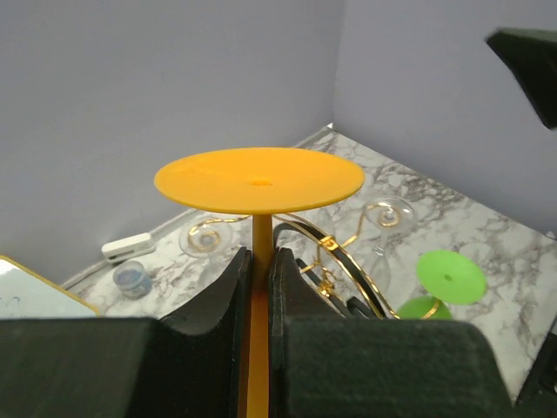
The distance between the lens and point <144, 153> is 69cm.
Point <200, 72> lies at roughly 68cm from the camera.
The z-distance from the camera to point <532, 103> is 24cm.
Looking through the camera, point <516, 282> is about 69cm away.
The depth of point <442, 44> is 76cm.
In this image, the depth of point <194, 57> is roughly 66cm.
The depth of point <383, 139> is 102cm.
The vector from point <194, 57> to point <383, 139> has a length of 60cm.
